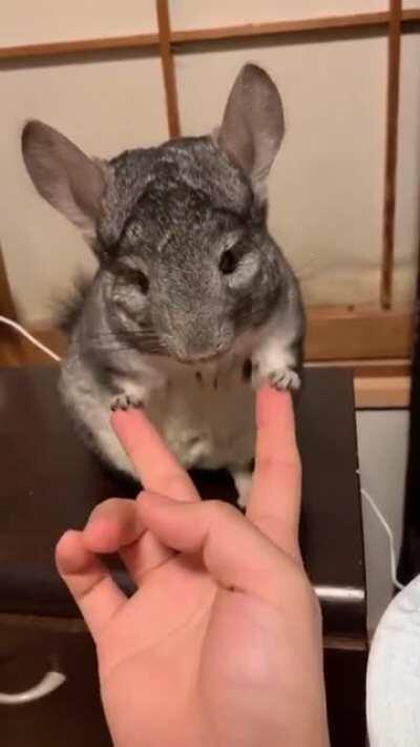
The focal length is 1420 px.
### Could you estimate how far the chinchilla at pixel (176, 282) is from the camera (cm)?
approximately 70.4 centimetres

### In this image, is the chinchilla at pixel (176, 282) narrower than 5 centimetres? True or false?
false

